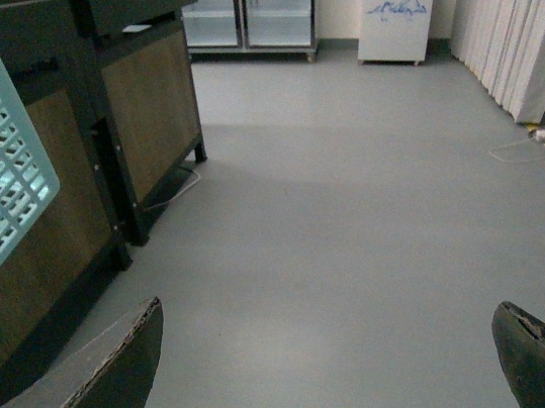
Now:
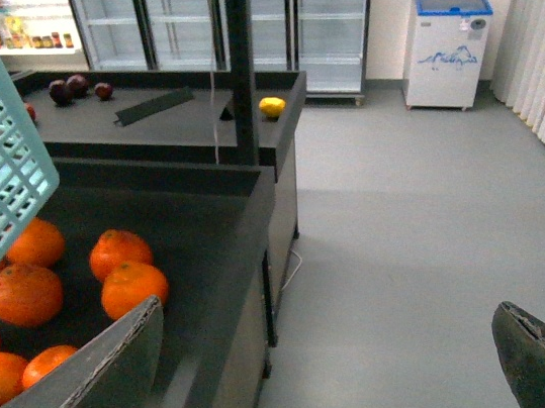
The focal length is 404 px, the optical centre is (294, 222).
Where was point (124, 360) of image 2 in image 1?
on the gripper
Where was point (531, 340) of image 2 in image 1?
on the gripper
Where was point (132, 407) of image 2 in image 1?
on the gripper
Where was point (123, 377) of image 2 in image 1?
on the gripper
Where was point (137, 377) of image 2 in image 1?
on the gripper
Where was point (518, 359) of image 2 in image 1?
on the gripper
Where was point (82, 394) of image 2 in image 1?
on the gripper
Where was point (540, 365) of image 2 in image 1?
on the gripper
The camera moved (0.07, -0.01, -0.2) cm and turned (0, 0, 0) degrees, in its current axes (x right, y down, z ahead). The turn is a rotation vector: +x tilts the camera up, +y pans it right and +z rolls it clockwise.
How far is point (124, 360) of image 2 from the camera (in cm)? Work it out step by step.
Match in image 1: it moves with the camera, so can't triangulate
Depth ~ 7.9 cm
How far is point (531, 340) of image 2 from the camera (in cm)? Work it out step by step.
Match in image 1: it moves with the camera, so can't triangulate
Depth ~ 8.5 cm
